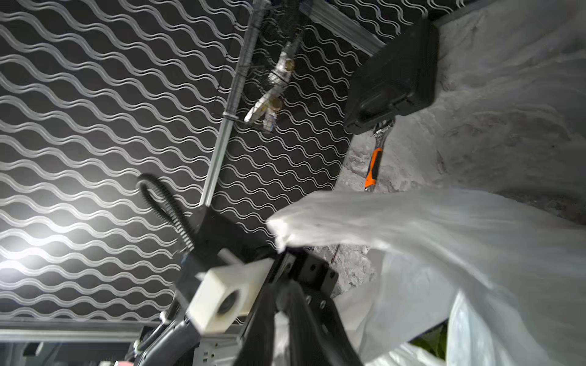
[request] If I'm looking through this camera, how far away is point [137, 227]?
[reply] 56.4 cm
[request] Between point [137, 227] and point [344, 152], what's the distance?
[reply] 68.3 cm
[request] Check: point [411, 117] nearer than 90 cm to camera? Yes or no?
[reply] Yes
